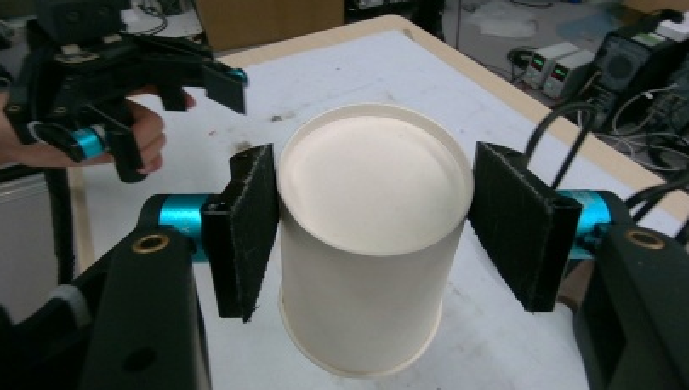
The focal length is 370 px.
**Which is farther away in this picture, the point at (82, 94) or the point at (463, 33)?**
point at (463, 33)

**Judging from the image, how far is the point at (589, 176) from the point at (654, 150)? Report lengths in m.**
1.379

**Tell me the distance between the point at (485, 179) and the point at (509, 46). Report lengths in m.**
2.234

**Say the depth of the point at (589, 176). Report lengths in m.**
0.405

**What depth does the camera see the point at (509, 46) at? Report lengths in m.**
1.999

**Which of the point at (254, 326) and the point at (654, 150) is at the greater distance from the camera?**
point at (654, 150)

